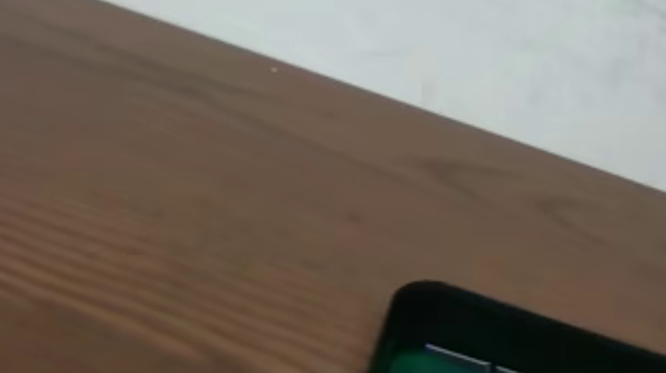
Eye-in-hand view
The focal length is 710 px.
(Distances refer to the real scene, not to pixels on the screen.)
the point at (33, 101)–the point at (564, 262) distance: 353 mm
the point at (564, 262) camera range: 455 mm
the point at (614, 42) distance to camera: 533 mm
